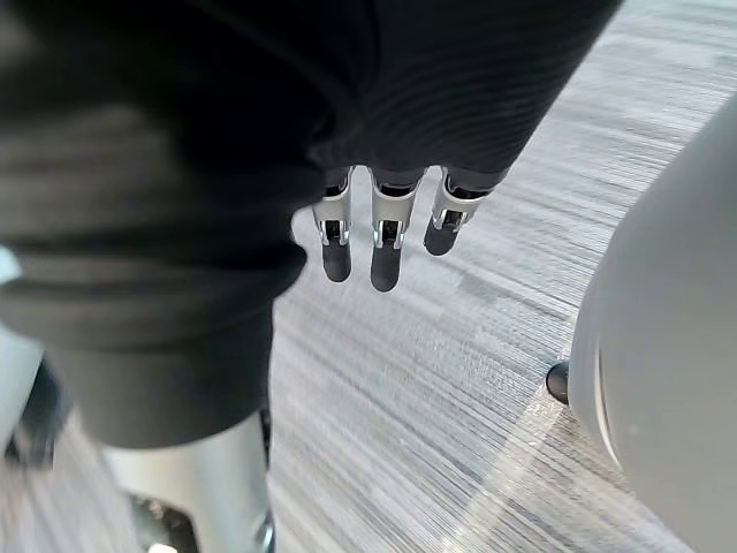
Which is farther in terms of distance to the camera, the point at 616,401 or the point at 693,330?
the point at 616,401

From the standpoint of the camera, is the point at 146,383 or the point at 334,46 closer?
the point at 334,46

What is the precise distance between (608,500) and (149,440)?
1.847 ft

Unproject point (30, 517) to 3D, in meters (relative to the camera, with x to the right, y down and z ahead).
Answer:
(-1.050, 0.728, 1.083)

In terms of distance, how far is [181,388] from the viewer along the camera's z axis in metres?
0.067

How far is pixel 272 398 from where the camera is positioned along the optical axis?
717 millimetres

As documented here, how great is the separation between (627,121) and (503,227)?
0.222m

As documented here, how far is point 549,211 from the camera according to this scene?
53.1 centimetres

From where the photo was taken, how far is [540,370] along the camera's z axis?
0.497m

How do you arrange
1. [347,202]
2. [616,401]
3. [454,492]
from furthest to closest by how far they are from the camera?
[454,492], [616,401], [347,202]

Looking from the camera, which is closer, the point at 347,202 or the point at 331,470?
the point at 347,202

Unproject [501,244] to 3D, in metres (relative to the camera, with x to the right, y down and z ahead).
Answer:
(0.225, -0.072, 0.555)

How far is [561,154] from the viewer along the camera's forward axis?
54.0 cm

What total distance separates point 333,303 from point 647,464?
0.562 m

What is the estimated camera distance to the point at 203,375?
6.1 cm

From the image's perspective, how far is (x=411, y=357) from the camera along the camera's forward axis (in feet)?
1.939

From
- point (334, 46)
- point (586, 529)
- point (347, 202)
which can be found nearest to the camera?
point (334, 46)

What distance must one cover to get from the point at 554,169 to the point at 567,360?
0.288 metres

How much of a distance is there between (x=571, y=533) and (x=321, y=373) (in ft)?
1.444

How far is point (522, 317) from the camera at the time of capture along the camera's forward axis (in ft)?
1.709

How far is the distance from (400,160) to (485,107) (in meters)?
0.021

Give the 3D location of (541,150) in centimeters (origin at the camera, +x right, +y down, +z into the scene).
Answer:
(28.9, -22.2, 55.5)

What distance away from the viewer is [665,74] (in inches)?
19.53
